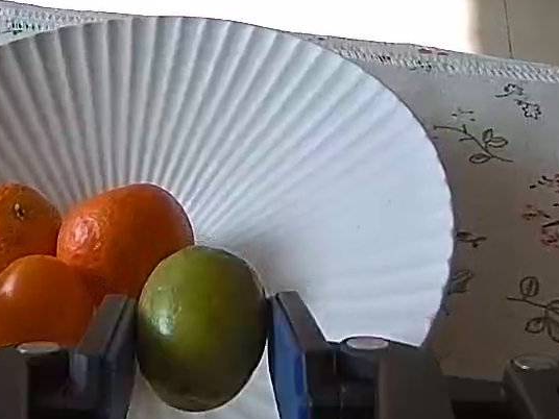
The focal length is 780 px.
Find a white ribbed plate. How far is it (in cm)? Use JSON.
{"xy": [296, 165], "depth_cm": 25.8}
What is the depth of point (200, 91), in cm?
28.9
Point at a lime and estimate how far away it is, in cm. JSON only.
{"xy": [203, 301], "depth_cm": 13.2}
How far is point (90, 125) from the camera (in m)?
0.29
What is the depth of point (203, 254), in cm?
14.1
